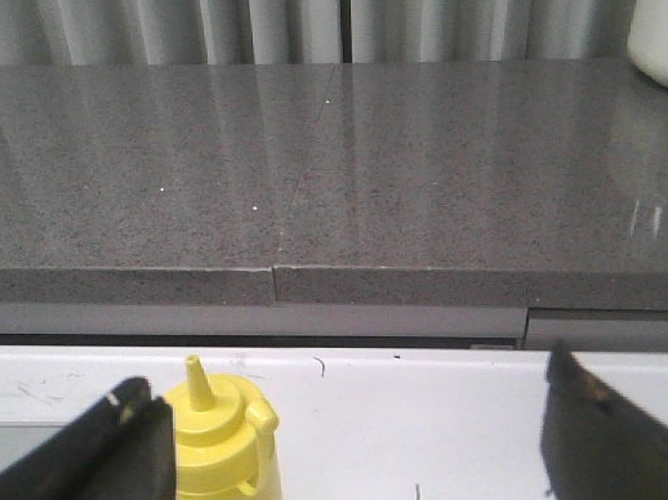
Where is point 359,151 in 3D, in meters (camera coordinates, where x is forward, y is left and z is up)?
(0.748, -0.030, 0.117)

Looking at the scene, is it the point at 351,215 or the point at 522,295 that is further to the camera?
the point at 351,215

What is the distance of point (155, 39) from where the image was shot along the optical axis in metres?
1.082

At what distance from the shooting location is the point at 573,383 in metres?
0.102

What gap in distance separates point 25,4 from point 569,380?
1252 mm

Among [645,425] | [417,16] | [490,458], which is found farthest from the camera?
[417,16]

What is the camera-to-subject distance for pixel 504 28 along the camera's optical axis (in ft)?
3.361

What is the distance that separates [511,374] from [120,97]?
68.5 cm

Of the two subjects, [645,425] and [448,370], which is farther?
[448,370]

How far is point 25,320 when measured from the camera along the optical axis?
0.609m

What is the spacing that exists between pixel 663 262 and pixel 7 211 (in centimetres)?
61.7

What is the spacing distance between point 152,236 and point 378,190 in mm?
231

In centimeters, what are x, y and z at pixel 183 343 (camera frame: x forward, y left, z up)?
(61.2, 14.4, -9.0)

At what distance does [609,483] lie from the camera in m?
0.089

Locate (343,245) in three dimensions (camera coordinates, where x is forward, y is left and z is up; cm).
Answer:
(57.4, -0.9, 0.4)

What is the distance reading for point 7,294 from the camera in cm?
58.2

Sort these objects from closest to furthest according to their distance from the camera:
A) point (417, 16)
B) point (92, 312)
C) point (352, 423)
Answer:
point (352, 423)
point (92, 312)
point (417, 16)

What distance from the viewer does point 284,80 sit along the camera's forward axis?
0.979 meters

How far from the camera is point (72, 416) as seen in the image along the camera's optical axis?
0.540m

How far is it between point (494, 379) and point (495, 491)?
115mm

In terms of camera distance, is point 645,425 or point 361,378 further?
point 361,378

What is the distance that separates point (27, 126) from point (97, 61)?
1.076ft

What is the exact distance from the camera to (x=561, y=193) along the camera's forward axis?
2.099 feet
